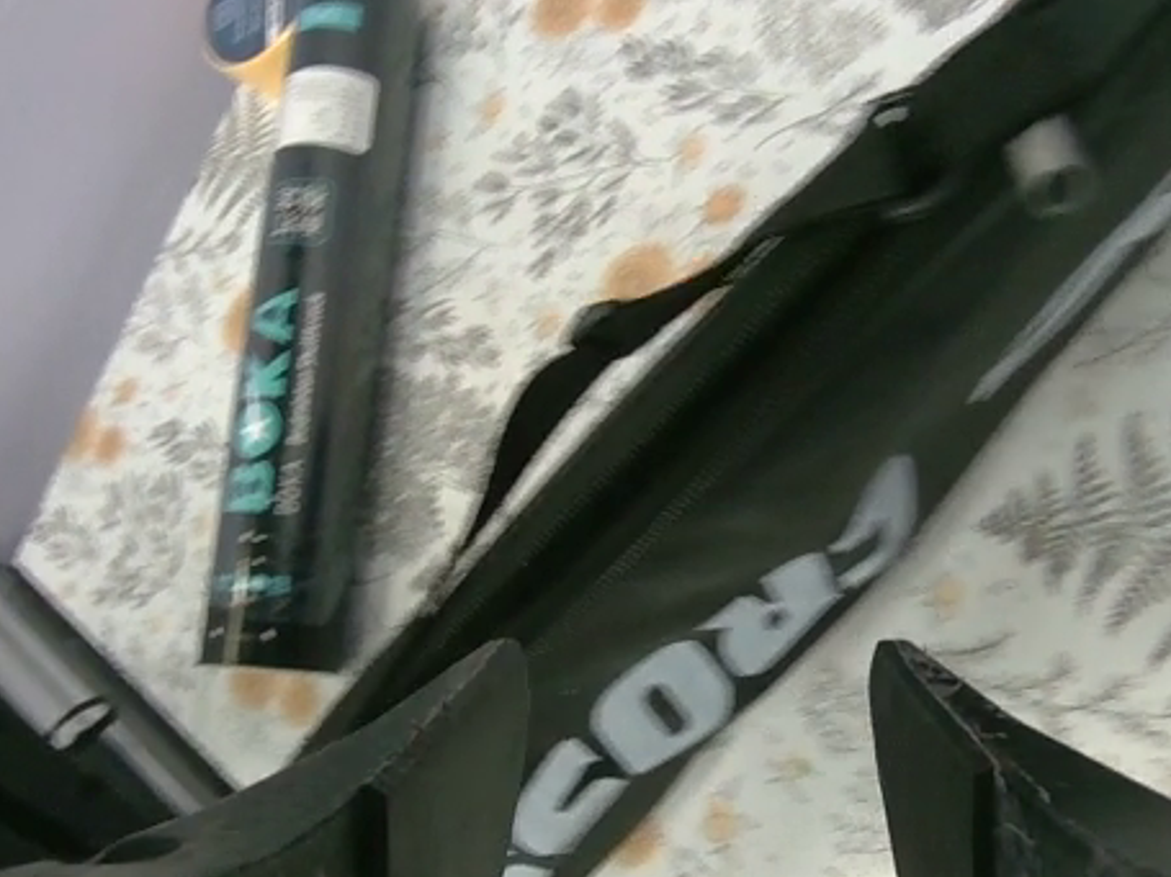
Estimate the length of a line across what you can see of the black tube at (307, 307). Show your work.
True size ~ 6.6 cm
Opposite edges: (253, 301), (386, 317)
Size in pixels = sqrt((386 - 253)**2 + (317 - 301)**2) = 134 px
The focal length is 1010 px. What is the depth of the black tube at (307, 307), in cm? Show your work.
Distance from the camera = focal length * true size / size in pixels = 1010 * 6.6 / 134 = 49.7 cm
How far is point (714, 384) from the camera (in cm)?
21.3
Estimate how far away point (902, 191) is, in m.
0.19
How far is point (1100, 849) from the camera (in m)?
0.07
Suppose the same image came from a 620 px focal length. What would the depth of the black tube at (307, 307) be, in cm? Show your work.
Distance from the camera = focal length * true size / size in pixels = 620 * 6.6 / 134 = 30.5 cm
